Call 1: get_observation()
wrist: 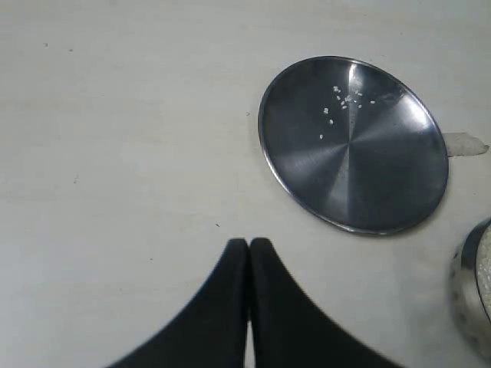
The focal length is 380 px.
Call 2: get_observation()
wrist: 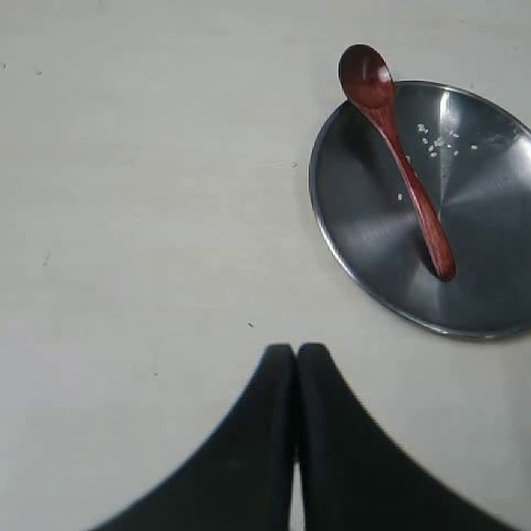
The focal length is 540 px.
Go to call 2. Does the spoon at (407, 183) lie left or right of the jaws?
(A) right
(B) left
A
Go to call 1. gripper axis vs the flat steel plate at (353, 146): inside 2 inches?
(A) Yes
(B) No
B
